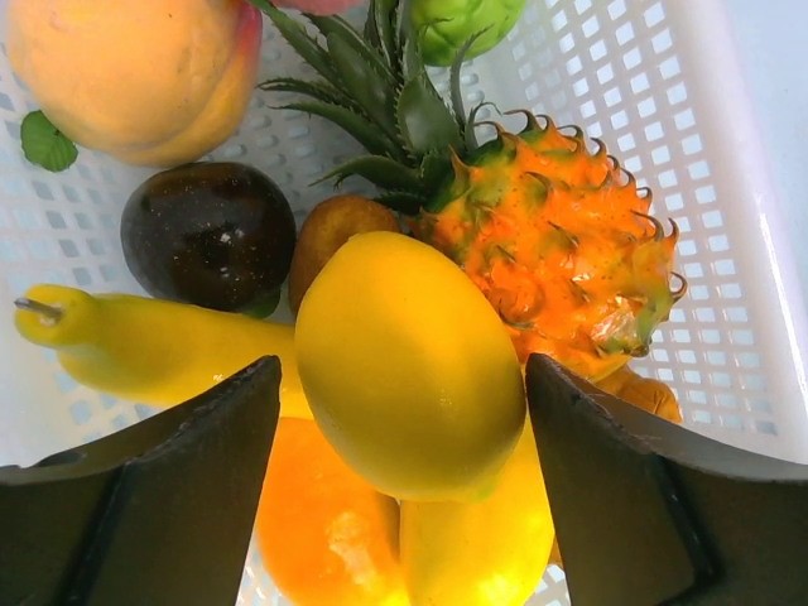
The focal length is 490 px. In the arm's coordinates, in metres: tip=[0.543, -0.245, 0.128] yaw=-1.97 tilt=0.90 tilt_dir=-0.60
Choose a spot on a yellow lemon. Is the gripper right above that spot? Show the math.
Yellow lemon: at (404, 368)
Where the gripper would land: (402, 365)
Offset right in the picture: about -0.005 m
Offset up in the picture: about 0.001 m
Picture right, in the arm's axes = (cos(yaw), sin(yaw)) = (cos(-1.97), sin(-1.97)) = (-0.389, -0.921)
Picture up, in the arm's axes = (-sin(yaw), cos(yaw)) = (0.921, -0.389)
Move = offset right * picture right + offset up * picture up = -0.005 * (-0.389, -0.921) + 0.001 * (0.921, -0.389) = (0.003, 0.004) m
New position = tip + move = (0.543, -0.245) + (0.003, 0.004) = (0.546, -0.241) m
Distance to move = sqrt(0.003^2 + 0.004^2) = 0.005 m
Lined up (within 0.02 m)? 0.005 < 0.02, so yes
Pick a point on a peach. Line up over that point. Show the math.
Peach: at (133, 70)
Where the gripper would land: (402, 365)
Offset right in the picture: about -0.080 m
Offset up in the picture: about 0.091 m
Picture right, in the arm's axes = (cos(yaw), sin(yaw)) = (cos(-1.97), sin(-1.97)) = (-0.389, -0.921)
Picture up, in the arm's axes = (-sin(yaw), cos(yaw)) = (0.921, -0.389)
Move = offset right * picture right + offset up * picture up = -0.080 * (-0.389, -0.921) + 0.091 * (0.921, -0.389) = (0.115, 0.038) m
New position = tip + move = (0.543, -0.245) + (0.115, 0.038) = (0.658, -0.207) m
Distance to move = sqrt(0.115^2 + 0.038^2) = 0.121 m
Lined up already (within 0.02 m)? 0.121 >= 0.02, so no
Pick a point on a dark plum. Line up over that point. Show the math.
Dark plum: at (210, 235)
Where the gripper would land: (402, 365)
Offset right in the picture: about -0.060 m
Offset up in the picture: about 0.043 m
Picture right, in the arm's axes = (cos(yaw), sin(yaw)) = (cos(-1.97), sin(-1.97)) = (-0.389, -0.921)
Picture up, in the arm's axes = (-sin(yaw), cos(yaw)) = (0.921, -0.389)
Move = offset right * picture right + offset up * picture up = -0.060 * (-0.389, -0.921) + 0.043 * (0.921, -0.389) = (0.063, 0.039) m
New position = tip + move = (0.543, -0.245) + (0.063, 0.039) = (0.606, -0.206) m
Distance to move = sqrt(0.063^2 + 0.039^2) = 0.074 m
Lined up already (within 0.02 m)? 0.074 >= 0.02, so no
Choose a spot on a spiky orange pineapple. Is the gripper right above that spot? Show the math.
Spiky orange pineapple: at (556, 253)
Where the gripper would land: (402, 365)
Offset right in the picture: about 0.054 m
Offset up in the picture: about 0.035 m
Picture right, in the arm's axes = (cos(yaw), sin(yaw)) = (cos(-1.97), sin(-1.97)) = (-0.389, -0.921)
Picture up, in the arm's axes = (-sin(yaw), cos(yaw)) = (0.921, -0.389)
Move = offset right * picture right + offset up * picture up = 0.054 * (-0.389, -0.921) + 0.035 * (0.921, -0.389) = (0.011, -0.063) m
New position = tip + move = (0.543, -0.245) + (0.011, -0.063) = (0.554, -0.308) m
Distance to move = sqrt(0.011^2 + (-0.063)^2) = 0.064 m
Lined up (within 0.02 m)? 0.064 >= 0.02, so no
